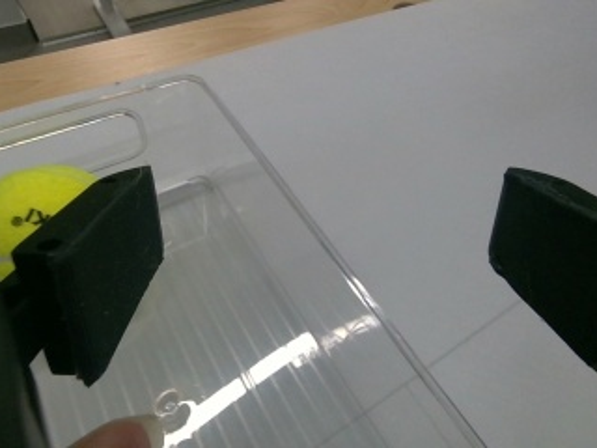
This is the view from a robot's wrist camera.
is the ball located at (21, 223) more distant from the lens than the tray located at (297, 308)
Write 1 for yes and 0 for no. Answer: 0
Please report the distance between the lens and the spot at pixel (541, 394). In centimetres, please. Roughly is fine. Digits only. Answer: 20
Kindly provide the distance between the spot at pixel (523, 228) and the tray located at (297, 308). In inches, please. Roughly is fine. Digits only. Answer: 6
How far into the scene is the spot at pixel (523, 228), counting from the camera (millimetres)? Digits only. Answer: 88
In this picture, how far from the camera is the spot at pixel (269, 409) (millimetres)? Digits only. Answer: 186
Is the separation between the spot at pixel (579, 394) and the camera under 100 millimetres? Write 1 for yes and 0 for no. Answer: 0
